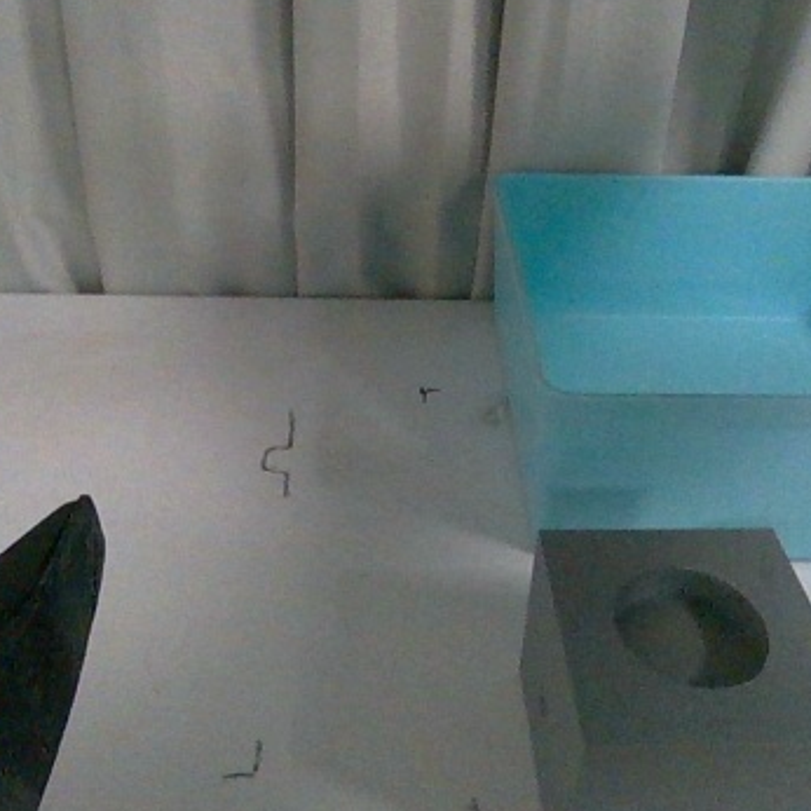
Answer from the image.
In the tool frame, the up-or-down offset from the tool line to the round-recess cube at [685, 690] is 17.5 cm down.
Projected onto the approach axis, the distance from the fingertips to the round-recess cube at [685, 690] comes to 11.4 cm.
To line the gripper up with the round-recess cube at [685, 690], it needs to move 8.7 cm to the right.
